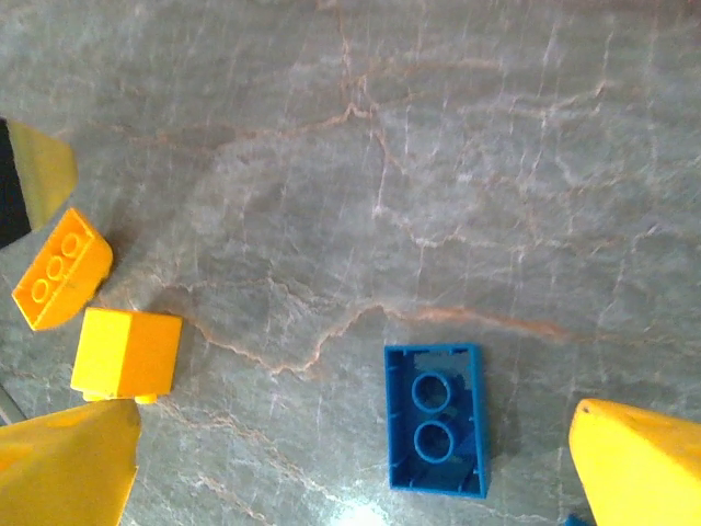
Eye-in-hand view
**Depth of the blue lego at (436, 420) from the viewer?**
~14.4cm

**I'd like to know which is nearer the camera: the surface at (21, 20) or the yellow lego at (127, 353).**
The yellow lego at (127, 353)

**Pick the nearer of the surface at (502, 274) and the surface at (231, 391).**
The surface at (502, 274)

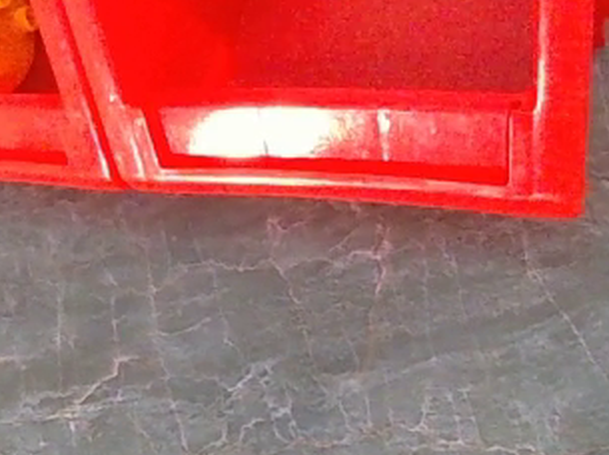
**Depth of the surface at (276, 398) from the viewer?**
~21.5cm

**I'd like to know which is nearer the camera: the surface at (102, 142) or the surface at (88, 286).**
The surface at (102, 142)

**Pick the nearer of the surface at (602, 70) and the surface at (302, 0).**
The surface at (602, 70)

